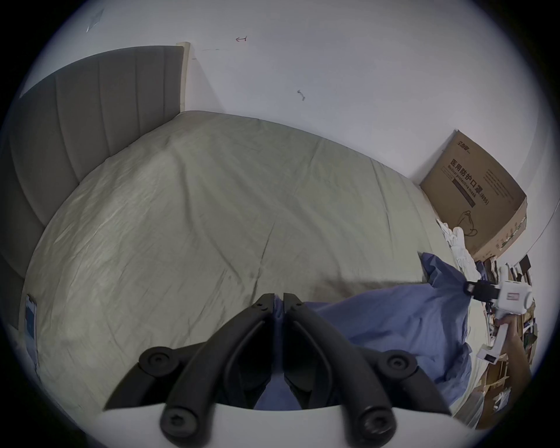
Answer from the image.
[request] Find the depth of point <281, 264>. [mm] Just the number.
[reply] 246
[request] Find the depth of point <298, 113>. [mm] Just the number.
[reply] 677
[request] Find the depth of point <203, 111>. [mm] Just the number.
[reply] 656
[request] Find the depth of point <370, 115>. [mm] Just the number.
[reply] 624
